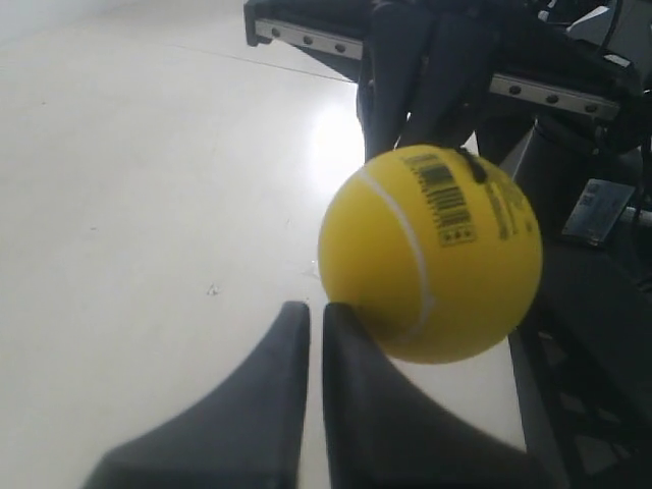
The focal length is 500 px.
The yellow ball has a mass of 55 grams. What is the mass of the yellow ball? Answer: The yellow ball has a mass of 55 grams.
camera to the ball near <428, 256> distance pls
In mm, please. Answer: 118
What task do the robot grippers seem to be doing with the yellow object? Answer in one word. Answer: Handover
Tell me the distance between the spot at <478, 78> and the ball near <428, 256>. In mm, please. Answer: 87
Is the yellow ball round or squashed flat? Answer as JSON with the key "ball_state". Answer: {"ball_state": "round"}
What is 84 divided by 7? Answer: 84 divided by 7 is 12.
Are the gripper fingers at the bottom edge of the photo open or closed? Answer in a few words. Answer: Nearly closed, with a narrow gap
